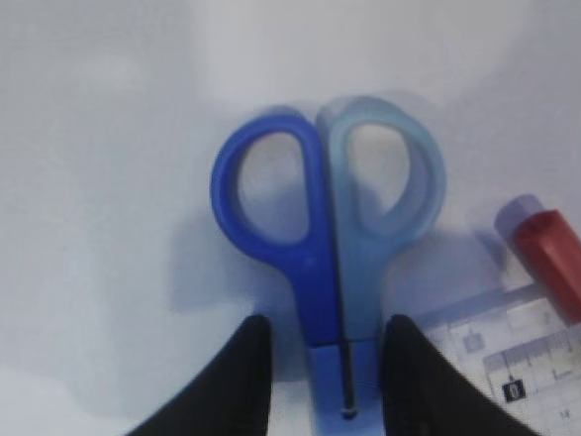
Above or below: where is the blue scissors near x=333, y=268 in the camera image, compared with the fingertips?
above
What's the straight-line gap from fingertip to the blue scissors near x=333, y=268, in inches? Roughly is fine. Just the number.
1
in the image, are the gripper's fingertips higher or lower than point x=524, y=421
higher
